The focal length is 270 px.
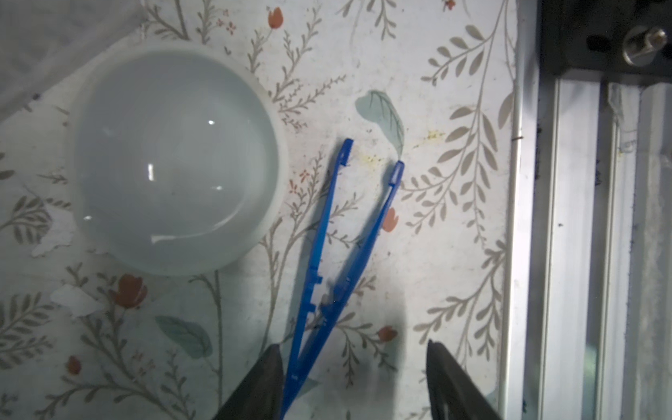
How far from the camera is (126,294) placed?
0.11 metres

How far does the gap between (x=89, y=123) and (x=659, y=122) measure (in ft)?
0.73

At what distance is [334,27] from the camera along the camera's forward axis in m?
0.11

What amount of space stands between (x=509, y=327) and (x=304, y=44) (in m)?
0.14

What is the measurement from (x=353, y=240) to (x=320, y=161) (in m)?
0.03

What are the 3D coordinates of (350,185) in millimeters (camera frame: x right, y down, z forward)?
(6, -9, 109)

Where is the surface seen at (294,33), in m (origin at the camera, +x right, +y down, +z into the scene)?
(-0.016, -0.064, 0.105)

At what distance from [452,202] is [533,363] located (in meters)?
0.08

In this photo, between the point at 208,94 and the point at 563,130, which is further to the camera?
the point at 563,130

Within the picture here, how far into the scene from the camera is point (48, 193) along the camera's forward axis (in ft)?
0.35

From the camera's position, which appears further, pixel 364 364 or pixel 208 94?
pixel 364 364

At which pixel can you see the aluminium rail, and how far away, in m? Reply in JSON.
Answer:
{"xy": [561, 234], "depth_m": 0.115}

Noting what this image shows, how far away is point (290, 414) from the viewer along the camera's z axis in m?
0.11

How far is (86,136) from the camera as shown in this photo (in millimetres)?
86

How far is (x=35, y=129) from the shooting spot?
0.10 m

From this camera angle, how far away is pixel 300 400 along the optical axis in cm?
11.3

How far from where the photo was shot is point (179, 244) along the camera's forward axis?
9.3 cm

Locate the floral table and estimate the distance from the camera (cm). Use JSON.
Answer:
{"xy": [427, 255], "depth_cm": 11.1}

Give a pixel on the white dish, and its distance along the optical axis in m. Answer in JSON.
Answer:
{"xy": [177, 159], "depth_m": 0.106}
